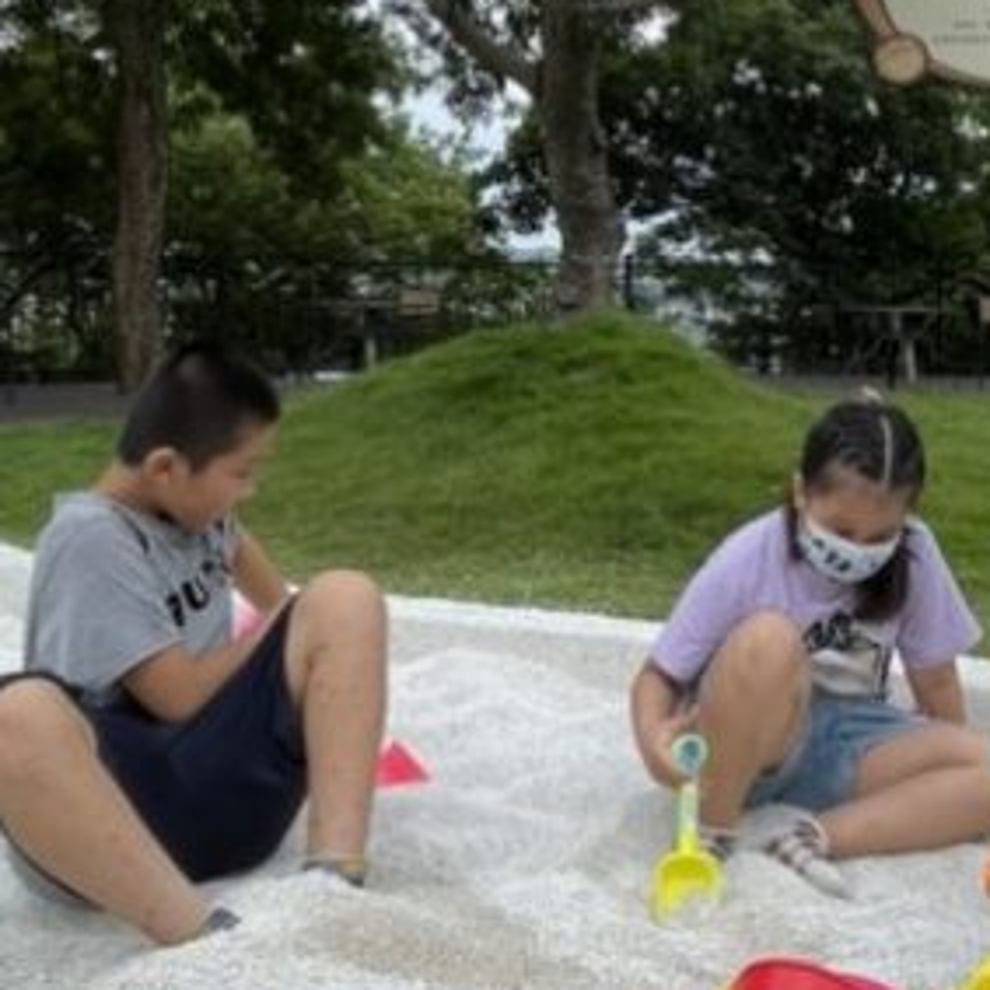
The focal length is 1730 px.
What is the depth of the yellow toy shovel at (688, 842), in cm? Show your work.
Edges: (698, 734), (669, 917)
Real span: about 29.3 cm
Span in pixels = sqrt((698 - 669)^2 + (917 - 734)^2) = 185 px
Distance = focal length * real span / span in pixels = 1730 * 29.3 / 185 = 274.0 cm
